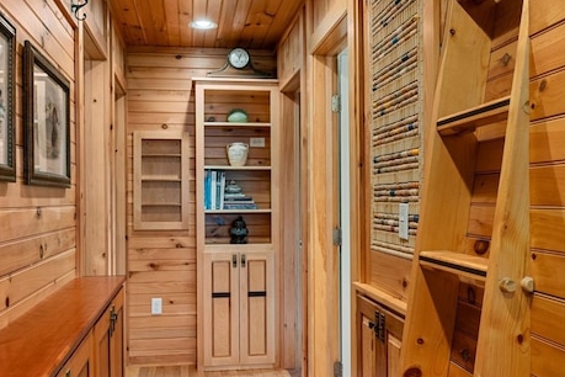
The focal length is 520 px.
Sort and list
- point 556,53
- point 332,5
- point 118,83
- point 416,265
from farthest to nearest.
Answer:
point 118,83 > point 332,5 > point 416,265 > point 556,53

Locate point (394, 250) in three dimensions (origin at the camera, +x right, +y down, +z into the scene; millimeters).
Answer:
(416, 232, 1916)

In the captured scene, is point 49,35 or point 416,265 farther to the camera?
point 49,35

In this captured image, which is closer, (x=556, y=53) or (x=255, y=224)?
(x=556, y=53)

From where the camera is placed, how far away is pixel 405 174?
1.82m

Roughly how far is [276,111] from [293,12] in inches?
30.6

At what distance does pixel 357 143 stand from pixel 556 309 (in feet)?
4.35

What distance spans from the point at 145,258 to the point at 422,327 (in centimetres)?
311

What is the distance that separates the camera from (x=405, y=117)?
1829 millimetres

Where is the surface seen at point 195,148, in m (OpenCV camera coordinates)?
(-0.71, -0.32, 4.16)

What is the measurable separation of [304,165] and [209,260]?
1183mm

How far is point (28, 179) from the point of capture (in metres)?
1.59

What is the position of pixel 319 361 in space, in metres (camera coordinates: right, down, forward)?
(0.22, 1.04, 3.06)

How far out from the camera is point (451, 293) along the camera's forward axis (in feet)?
4.63

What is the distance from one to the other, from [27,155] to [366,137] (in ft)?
4.35

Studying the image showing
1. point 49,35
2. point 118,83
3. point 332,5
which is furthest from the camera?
point 118,83

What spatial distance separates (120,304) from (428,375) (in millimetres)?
1306

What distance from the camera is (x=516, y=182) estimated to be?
1100 mm

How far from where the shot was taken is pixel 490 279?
1.08 meters

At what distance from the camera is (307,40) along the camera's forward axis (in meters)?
3.27

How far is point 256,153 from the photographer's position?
14.1 feet

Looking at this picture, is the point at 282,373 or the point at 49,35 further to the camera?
the point at 282,373

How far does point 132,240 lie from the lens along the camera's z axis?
161 inches
